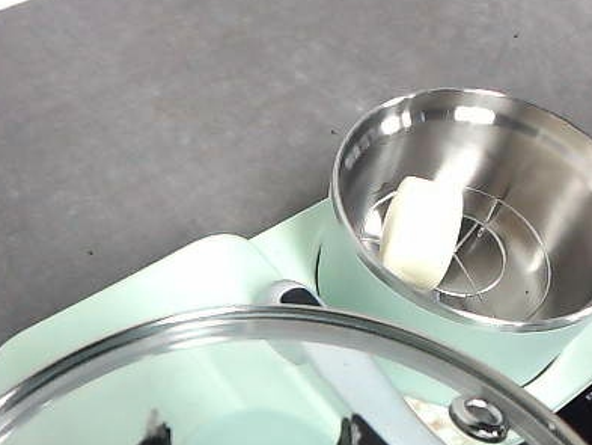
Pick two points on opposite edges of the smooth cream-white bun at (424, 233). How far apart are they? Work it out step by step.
True size ≈ 3.9 cm
Edge pixels: (383, 227), (457, 239)
Apparent size = √((457 − 383)² + (239 − 227)²) = 75 px
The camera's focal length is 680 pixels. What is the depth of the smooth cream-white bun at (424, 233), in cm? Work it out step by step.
Distance from the camera = focal length × true size ÷ apparent size = 680 × 3.9 ÷ 75 = 35.4 cm
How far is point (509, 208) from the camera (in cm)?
40.4
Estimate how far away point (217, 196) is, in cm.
52.7
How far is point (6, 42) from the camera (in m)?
0.61
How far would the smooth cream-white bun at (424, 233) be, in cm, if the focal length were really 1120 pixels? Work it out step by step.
Distance from the camera = focal length × true size ÷ apparent size = 1120 × 3.9 ÷ 75 = 58.2 cm
